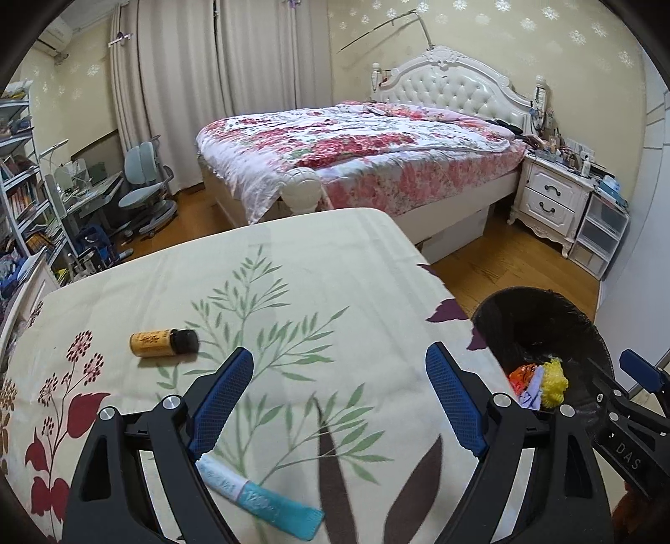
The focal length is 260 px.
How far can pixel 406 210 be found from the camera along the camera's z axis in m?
0.819

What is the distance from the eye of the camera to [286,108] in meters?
2.425

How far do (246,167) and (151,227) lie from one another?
1.734 meters

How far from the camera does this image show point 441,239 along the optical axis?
1163mm

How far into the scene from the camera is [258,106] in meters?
2.238

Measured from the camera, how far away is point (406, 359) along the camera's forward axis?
18.8 centimetres

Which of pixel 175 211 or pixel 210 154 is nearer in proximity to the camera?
pixel 210 154

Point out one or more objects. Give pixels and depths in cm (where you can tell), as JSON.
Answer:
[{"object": "tube", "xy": [260, 498]}, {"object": "bed", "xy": [356, 146], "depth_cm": 67.3}, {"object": "small bottle", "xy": [163, 342], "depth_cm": 17.9}]

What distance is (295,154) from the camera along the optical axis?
612 mm

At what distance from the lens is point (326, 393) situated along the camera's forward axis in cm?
16.9

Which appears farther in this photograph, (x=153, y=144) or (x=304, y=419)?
(x=153, y=144)

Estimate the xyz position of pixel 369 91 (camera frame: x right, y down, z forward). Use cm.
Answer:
(39.4, -225.1, 241.5)

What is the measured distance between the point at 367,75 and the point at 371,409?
3331 millimetres

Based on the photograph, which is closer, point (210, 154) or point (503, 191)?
point (210, 154)

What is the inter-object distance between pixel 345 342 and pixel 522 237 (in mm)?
1805

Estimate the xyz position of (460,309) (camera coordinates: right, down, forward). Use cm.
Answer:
(12.0, 2.7, 22.8)

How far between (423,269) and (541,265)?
1.490 metres

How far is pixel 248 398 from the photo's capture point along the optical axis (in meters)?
0.165
